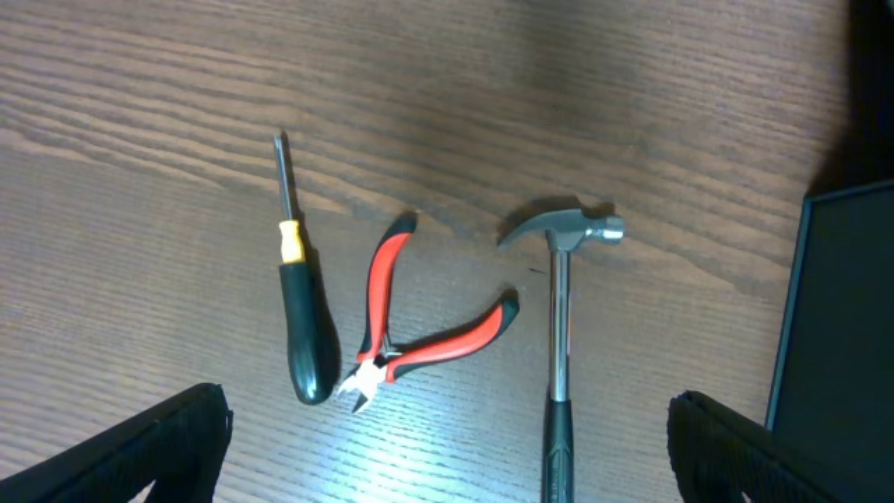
> To get the screwdriver near (312, 344) sliding toward the hammer near (573, 229), which side of it do I hit, right or left, camera view?
(1) right (2) left
(2)
> If this photo were mirrored horizontally, which would appear on the right, the hammer near (573, 229) or the screwdriver near (312, 344)?
(1) the screwdriver (2) the hammer
(1)
> Sorting the screwdriver near (312, 344) and the hammer near (573, 229) by pixel row counted from the top, largest first, which ends up first in the list: the screwdriver near (312, 344) or the hammer near (573, 229)?
(1) the screwdriver (2) the hammer
(1)
